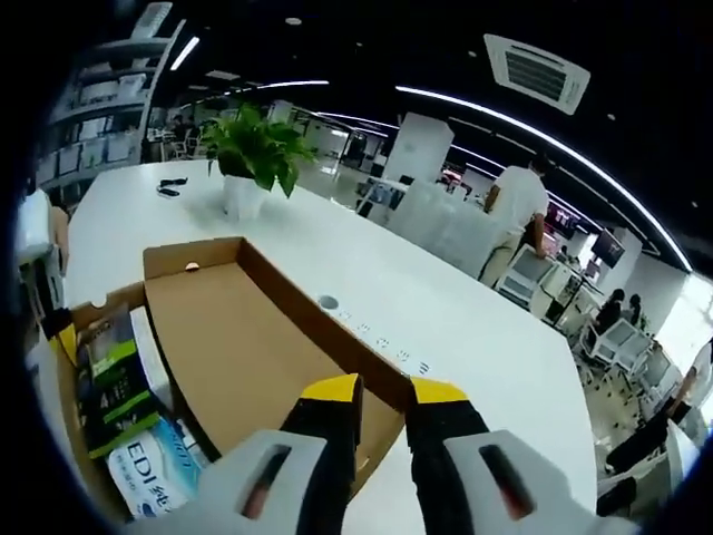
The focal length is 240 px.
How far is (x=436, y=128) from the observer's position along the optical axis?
4.624 m

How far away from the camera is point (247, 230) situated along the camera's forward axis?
0.568m

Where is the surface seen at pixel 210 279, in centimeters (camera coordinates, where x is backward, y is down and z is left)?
(-25.0, 0.8, 21.5)

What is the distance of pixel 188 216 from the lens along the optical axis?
1.662 feet

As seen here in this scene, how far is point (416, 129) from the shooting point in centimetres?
471.7

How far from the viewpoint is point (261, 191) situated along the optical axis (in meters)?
0.612

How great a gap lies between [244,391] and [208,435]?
0.181 feet

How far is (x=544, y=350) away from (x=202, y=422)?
0.784 metres

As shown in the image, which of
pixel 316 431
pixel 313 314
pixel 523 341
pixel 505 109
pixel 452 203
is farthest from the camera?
pixel 505 109

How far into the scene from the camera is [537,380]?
16.35 inches

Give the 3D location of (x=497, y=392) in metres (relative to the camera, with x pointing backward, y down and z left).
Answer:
(-0.356, 0.225, -0.227)

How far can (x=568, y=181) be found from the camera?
11.101 ft

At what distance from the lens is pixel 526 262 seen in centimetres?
193.7

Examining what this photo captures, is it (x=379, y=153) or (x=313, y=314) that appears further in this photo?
(x=379, y=153)

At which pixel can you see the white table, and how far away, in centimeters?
[468, 346], 46.1 centimeters

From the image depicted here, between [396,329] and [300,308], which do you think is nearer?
[300,308]

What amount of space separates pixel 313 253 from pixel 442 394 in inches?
21.23

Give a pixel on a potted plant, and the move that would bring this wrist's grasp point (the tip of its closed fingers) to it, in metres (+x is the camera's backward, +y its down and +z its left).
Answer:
(253, 155), offset (-0.379, -0.368, 0.337)

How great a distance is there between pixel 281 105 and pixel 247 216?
539.0cm
